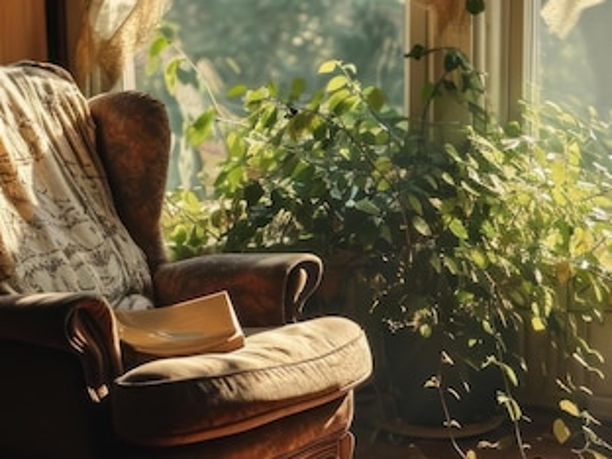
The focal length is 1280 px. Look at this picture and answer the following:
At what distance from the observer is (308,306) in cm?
348

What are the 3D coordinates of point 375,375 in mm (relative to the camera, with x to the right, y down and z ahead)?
(193, 405, 3550)

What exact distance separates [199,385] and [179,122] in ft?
6.08

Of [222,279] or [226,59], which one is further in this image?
[226,59]

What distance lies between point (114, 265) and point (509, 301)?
3.40 ft

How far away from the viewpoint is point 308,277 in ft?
9.95

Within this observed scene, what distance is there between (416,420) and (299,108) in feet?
3.17

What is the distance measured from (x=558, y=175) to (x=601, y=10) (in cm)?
57

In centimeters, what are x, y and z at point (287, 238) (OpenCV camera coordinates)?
(-5, 2, 343)

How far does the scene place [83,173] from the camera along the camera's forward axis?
3128mm

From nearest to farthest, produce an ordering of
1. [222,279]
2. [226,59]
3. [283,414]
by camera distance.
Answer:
1. [283,414]
2. [222,279]
3. [226,59]

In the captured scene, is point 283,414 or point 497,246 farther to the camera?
point 497,246

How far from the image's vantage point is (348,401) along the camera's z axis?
110 inches

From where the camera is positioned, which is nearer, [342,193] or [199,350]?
[199,350]

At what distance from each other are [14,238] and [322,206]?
2.84 ft

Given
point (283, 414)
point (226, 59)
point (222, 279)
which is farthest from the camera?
point (226, 59)

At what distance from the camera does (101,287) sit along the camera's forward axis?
299cm

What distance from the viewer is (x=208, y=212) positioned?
374 centimetres

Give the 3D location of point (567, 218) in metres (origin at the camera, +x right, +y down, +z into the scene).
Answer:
(0.67, -0.03, 3.31)

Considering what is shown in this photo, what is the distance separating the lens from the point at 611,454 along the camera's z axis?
3360 mm

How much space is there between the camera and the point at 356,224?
10.7 feet

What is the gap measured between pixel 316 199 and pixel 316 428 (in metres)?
0.79

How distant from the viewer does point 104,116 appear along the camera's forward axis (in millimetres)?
3213
